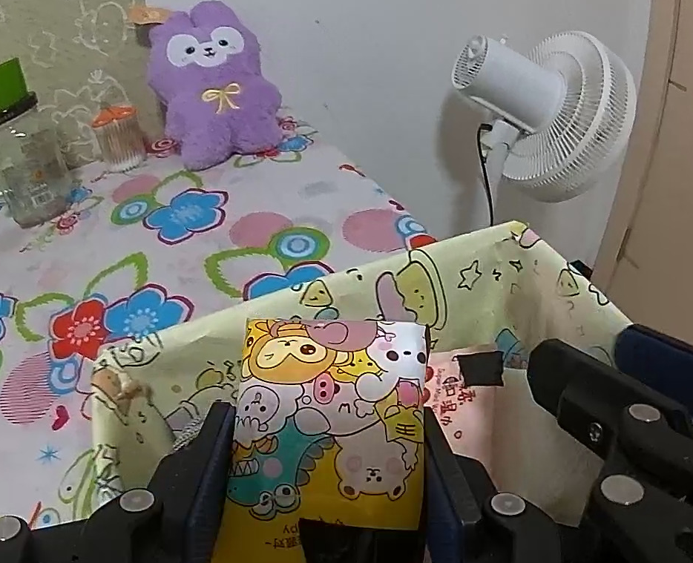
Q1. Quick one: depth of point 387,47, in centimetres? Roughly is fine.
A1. 64

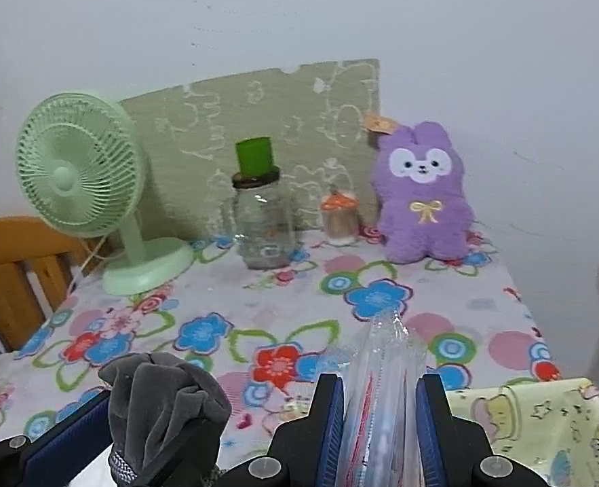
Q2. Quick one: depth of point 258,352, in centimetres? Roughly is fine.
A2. 44

